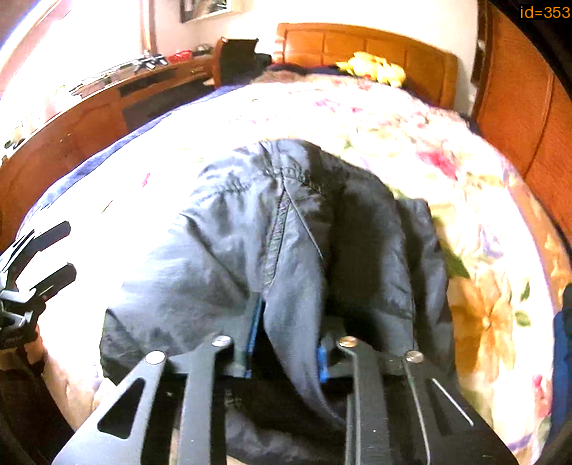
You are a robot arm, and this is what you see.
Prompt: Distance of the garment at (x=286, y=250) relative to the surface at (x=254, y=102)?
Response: 30.9 in

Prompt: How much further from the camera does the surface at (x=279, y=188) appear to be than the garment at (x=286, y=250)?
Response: 1.4 in

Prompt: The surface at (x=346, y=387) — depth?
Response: 2.7 in

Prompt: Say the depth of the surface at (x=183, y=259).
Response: 5.7 in

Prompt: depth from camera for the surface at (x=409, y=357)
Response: 2.6 in

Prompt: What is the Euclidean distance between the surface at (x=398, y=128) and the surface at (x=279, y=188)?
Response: 24.2 in

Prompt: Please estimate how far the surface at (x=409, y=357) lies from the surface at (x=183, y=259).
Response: 5.8 in

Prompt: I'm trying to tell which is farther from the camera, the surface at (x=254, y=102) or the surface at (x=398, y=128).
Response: the surface at (x=254, y=102)

